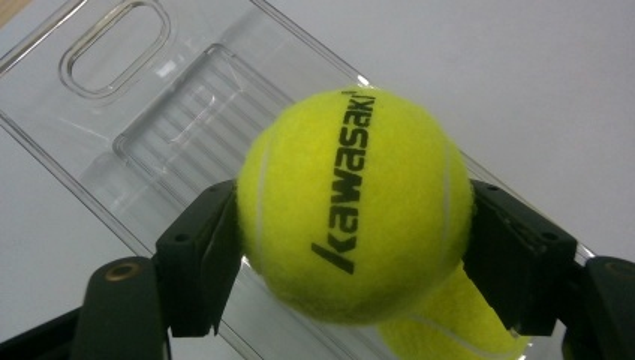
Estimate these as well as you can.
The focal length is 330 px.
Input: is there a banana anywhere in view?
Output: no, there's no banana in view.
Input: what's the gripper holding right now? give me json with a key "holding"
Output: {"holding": "tennis ball"}
Input: What is the depth value of the yellow tennis ball at 355,206? Roughly is fine.
Output: About 6 centimetres
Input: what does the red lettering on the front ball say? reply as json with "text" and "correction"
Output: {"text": "kawasaki", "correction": "the lettering is black, not red"}
Input: Work out how far the spot at pixel 421,260 is from the camera's viewpoint. Roughly is fine.
Output: About 6 centimetres
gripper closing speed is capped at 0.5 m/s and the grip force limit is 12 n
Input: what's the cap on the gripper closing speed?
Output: 0.5 m/s
